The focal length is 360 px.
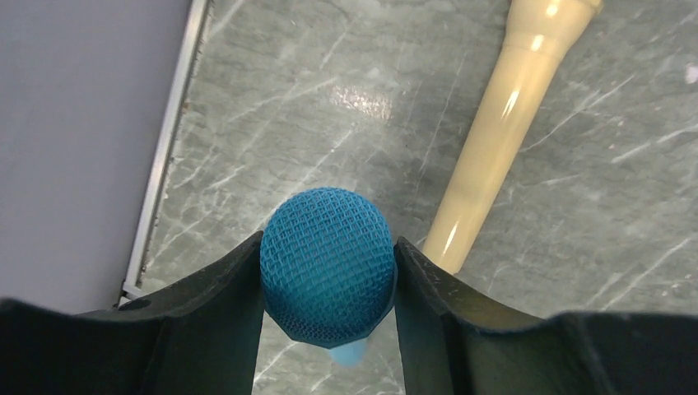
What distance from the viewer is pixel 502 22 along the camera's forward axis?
237 millimetres

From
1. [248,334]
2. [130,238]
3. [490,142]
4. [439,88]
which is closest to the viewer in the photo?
[248,334]

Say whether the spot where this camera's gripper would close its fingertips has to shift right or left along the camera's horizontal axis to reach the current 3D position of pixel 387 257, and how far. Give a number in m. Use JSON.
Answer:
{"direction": "right", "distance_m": 0.020}

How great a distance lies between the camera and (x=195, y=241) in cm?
31.4

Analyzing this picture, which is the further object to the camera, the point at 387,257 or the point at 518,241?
the point at 518,241

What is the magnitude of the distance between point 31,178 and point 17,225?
0.115 feet

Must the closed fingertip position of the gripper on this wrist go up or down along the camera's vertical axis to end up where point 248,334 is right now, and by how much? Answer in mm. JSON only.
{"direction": "down", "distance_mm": 26}

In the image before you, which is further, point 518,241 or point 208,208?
point 208,208

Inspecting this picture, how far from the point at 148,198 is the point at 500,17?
31.5 centimetres

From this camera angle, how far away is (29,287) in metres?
0.27

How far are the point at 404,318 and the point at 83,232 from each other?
293mm

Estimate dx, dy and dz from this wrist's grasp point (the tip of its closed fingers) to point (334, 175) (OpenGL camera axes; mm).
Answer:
(-4, 36, -131)

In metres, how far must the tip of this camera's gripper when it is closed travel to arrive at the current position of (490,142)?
0.13

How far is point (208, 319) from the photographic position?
3.19 inches

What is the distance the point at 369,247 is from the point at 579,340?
90mm

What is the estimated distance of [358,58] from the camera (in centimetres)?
25.7

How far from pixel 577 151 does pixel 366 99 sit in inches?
6.04

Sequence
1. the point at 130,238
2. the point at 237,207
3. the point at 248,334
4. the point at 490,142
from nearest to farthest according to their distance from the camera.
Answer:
1. the point at 248,334
2. the point at 490,142
3. the point at 237,207
4. the point at 130,238

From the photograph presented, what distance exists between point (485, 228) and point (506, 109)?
0.09m

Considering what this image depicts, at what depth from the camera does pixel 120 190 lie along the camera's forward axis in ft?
0.99

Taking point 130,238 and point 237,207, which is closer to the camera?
point 237,207

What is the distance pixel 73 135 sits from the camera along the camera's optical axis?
243mm

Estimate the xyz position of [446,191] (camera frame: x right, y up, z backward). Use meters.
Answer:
(0.069, 0.006, -0.248)

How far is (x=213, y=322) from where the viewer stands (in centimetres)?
8.4

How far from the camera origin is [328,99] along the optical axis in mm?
267

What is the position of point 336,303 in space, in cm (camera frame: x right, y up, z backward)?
(-0.4, -3.4, -11.8)

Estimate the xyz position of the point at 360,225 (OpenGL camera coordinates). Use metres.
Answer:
(0.005, -0.009, -0.127)
